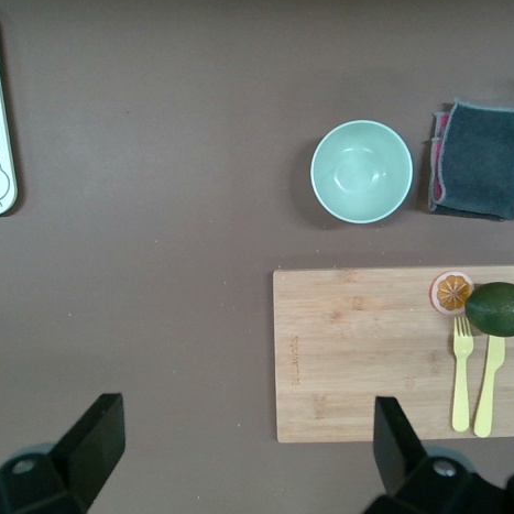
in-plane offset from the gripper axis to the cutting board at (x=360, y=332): Right 12 cm and down 9 cm
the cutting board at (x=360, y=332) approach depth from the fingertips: 39 cm
